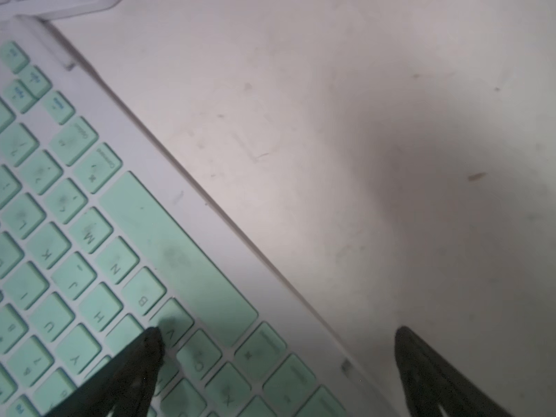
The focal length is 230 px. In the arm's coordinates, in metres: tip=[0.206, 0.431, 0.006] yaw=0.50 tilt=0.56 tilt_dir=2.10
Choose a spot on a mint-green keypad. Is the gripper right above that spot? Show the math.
Mint-green keypad: at (49, 245)
Where the gripper would land: (280, 339)
Offset right in the image: about -0.093 m
Offset up in the image: about 0.035 m
Image right, in the arm's axes = (cos(yaw), sin(yaw)) = (cos(0.50), sin(0.50)) = (0.878, 0.479)
Image up, in the arm's axes = (-sin(yaw), cos(yaw)) = (-0.479, 0.878)
Move = offset right * image right + offset up * image up = -0.093 * (0.878, 0.479) + 0.035 * (-0.479, 0.878) = (-0.098, -0.014) m
New position = tip + move = (0.206, 0.431) + (-0.098, -0.014) = (0.108, 0.417) m
Distance to move = sqrt((-0.098)^2 + (-0.014)^2) = 0.099 m
Lined up (within 0.02 m)? 0.099 >= 0.02, so no
